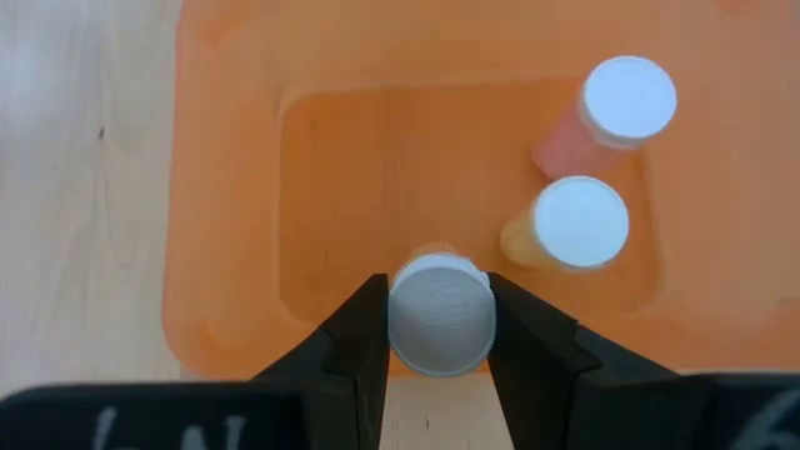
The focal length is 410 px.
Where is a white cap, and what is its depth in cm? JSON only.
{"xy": [579, 211], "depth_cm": 11.1}
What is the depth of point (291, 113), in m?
0.190
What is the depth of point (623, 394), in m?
0.048
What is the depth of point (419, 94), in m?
0.187
